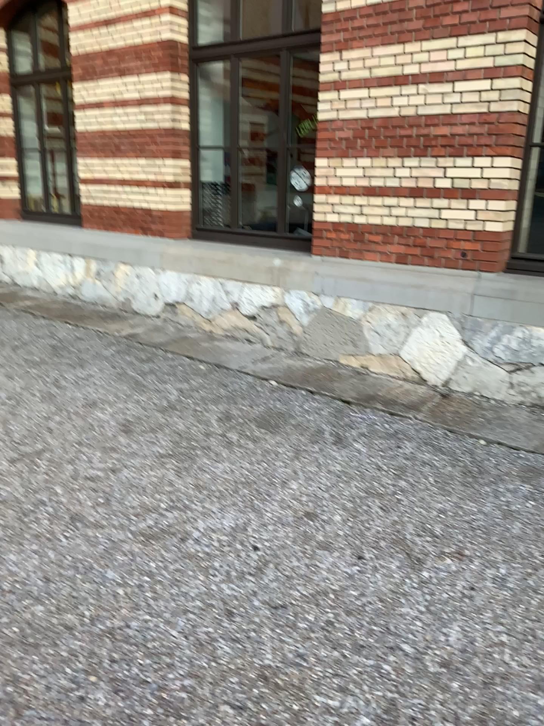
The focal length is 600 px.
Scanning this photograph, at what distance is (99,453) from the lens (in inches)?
132

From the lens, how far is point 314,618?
219cm

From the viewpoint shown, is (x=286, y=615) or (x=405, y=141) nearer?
(x=286, y=615)

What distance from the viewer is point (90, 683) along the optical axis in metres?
1.89

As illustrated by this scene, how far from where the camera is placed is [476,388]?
14.2ft

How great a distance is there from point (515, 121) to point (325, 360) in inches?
86.2

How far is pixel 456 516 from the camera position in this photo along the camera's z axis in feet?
9.39

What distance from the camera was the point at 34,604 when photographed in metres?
2.22

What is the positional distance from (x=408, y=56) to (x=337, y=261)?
156 centimetres

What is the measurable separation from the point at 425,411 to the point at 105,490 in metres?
2.16

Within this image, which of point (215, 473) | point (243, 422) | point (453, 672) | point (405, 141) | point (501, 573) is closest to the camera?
point (453, 672)

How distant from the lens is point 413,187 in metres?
4.45

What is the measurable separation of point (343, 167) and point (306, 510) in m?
2.97

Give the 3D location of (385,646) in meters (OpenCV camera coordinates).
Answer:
(0.39, 1.01, 2.07)

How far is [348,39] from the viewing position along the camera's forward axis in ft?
14.9

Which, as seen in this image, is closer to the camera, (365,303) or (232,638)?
(232,638)

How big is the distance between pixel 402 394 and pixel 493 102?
2.05 meters

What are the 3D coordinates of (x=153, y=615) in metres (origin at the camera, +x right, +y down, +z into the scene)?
(-0.43, 0.94, 2.18)

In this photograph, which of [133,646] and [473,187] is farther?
[473,187]

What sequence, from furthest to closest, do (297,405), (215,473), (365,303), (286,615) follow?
(365,303), (297,405), (215,473), (286,615)

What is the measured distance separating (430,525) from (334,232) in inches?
110

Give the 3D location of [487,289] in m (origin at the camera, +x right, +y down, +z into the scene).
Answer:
(1.50, -0.46, 4.16)

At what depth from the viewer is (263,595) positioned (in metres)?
2.30
